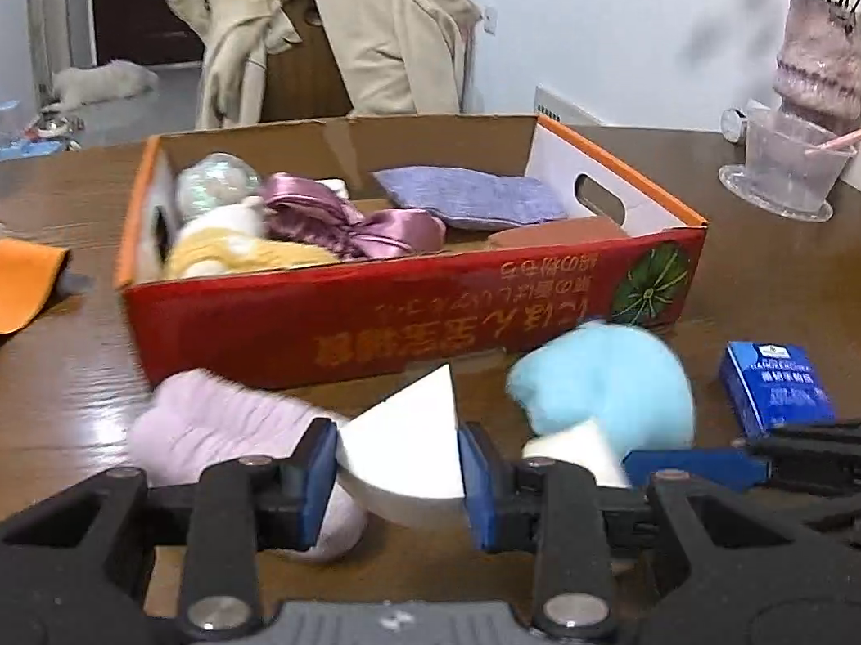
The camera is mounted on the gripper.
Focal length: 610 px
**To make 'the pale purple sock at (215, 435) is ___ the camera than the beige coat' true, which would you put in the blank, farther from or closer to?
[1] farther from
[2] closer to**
[2]

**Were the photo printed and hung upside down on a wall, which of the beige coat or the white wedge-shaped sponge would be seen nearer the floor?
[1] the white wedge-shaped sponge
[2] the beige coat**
[2]

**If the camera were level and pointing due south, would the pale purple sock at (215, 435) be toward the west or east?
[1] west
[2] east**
[2]

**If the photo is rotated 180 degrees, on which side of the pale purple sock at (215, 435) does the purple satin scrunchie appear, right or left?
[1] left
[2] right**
[1]

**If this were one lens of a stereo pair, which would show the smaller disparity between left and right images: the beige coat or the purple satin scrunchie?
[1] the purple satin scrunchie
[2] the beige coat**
[2]

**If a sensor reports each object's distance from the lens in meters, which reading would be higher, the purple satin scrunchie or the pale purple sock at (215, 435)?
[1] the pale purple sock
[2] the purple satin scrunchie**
[2]

